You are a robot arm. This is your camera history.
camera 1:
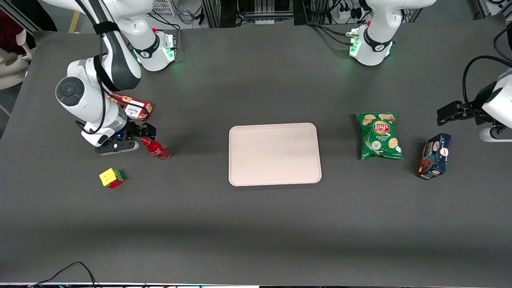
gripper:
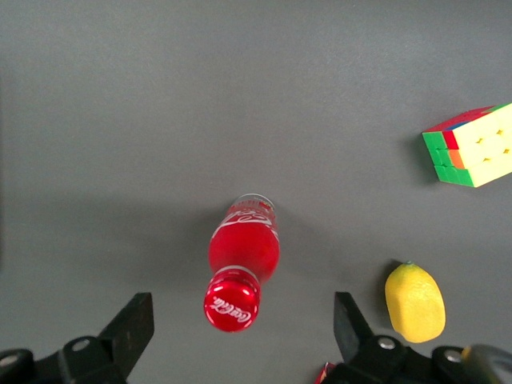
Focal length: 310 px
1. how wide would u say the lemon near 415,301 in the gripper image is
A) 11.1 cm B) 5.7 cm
B
